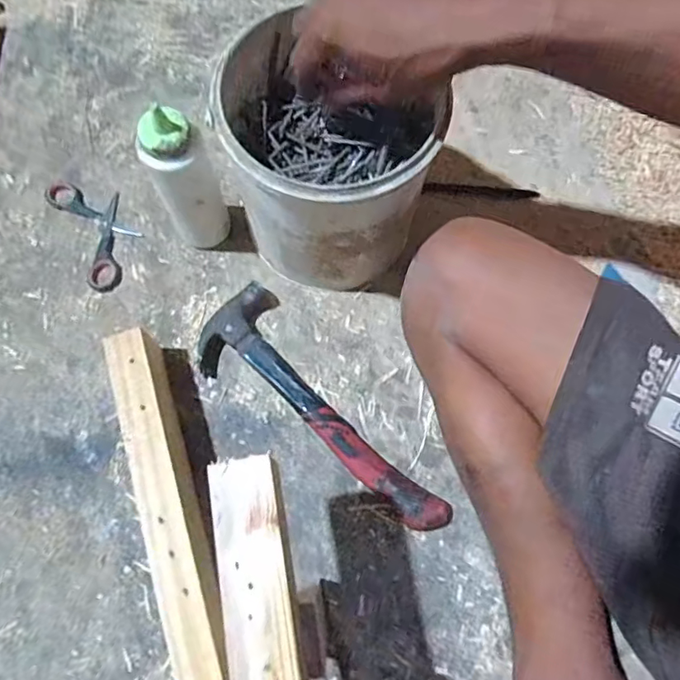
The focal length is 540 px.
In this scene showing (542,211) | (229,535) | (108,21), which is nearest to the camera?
(229,535)

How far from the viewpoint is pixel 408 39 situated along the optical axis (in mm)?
323

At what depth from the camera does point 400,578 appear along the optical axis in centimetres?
47.7

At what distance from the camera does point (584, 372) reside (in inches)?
16.31

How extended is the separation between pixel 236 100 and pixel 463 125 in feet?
0.91

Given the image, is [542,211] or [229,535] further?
[542,211]

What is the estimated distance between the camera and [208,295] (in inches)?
21.92

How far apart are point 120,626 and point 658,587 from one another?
431 mm

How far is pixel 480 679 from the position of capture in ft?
1.48

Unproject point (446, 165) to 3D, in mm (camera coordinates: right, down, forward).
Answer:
(118, -195, 601)

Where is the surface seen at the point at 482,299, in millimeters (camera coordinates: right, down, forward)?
(114, -33, 432)

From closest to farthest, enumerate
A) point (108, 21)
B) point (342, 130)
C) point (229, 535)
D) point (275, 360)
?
point (229, 535), point (342, 130), point (275, 360), point (108, 21)

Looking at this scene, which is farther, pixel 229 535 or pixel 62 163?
pixel 62 163

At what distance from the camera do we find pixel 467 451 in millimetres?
433

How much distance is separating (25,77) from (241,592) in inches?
25.20

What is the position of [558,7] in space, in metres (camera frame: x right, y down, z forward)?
(0.122, -0.185, 0.300)

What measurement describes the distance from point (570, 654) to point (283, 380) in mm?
320

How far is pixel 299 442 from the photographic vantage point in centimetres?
51.3

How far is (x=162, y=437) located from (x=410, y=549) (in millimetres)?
240

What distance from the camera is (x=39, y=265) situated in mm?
560

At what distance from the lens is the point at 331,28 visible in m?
0.34

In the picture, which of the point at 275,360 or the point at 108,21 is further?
the point at 108,21

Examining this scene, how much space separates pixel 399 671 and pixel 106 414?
1.145 ft
